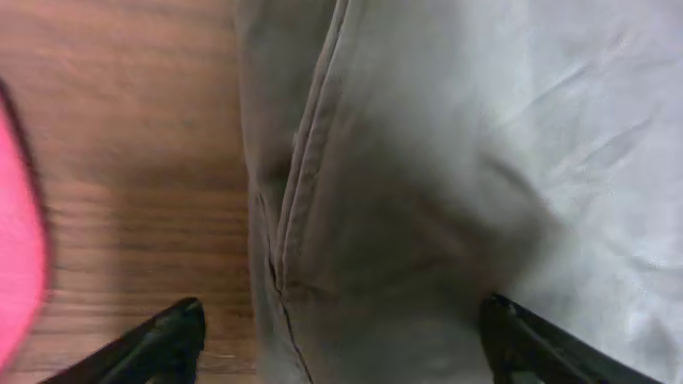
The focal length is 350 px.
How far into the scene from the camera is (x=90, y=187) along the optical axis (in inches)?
4.12

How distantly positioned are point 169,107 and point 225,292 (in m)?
0.062

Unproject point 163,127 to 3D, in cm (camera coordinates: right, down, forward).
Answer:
(-5.8, -2.1, 11.0)

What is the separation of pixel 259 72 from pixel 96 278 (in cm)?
8.1

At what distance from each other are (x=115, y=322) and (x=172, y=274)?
0.067 ft

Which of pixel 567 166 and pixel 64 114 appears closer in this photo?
pixel 64 114

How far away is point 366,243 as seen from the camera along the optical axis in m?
0.112

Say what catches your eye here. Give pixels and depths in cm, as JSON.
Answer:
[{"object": "grey shorts", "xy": [448, 160], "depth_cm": 11.6}]

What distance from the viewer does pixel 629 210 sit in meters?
0.129

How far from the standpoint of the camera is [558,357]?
0.207 ft

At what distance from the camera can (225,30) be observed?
117 mm

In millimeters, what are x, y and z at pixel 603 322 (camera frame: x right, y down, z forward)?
(93, 47, 123)

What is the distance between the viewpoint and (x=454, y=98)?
117mm

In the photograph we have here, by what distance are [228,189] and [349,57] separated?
58 mm

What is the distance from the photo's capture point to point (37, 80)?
0.345 ft

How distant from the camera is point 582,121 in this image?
0.420ft
